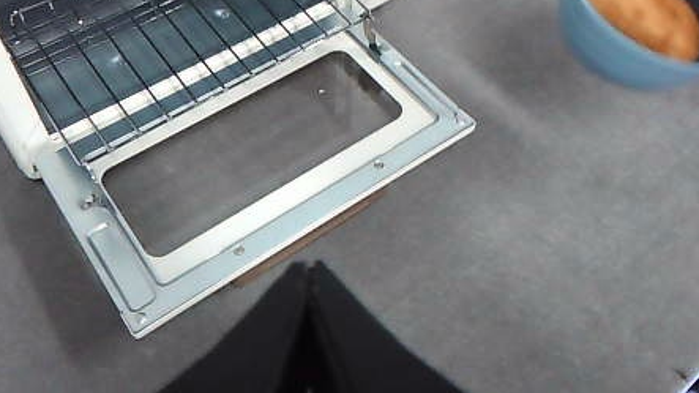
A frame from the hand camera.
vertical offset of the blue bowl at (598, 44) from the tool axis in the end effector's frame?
You'd move 4.1 cm down.
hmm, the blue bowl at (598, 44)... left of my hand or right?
Right for the blue bowl at (598, 44).
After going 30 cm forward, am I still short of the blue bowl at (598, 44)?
yes
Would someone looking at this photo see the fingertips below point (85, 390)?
No.
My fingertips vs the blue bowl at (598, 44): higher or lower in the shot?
The fingertips are lower in the shot.
